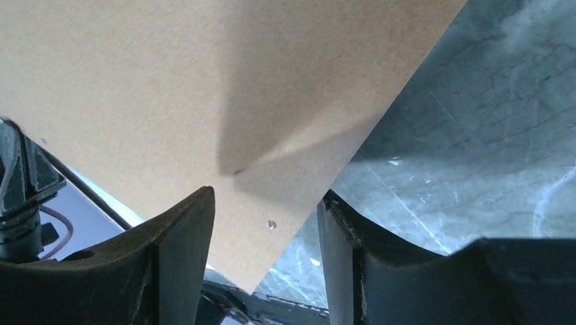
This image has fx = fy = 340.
From where the picture was taken, the spot at pixel [339, 316] is about 0.097 m away.
The camera sees the spot at pixel [198, 271] at a depth of 0.120 m.
From the viewpoint of this photo, the spot at pixel [208, 69] is 0.126 m away.
The range from the camera to the spot at pixel [381, 3] is 0.087 m.
Of the spot at pixel [305, 303] and the spot at pixel [194, 260], the one with the larger depth is the spot at pixel [305, 303].
Going straight from the spot at pixel [381, 3] to the spot at pixel [305, 303] covers 0.323 m.
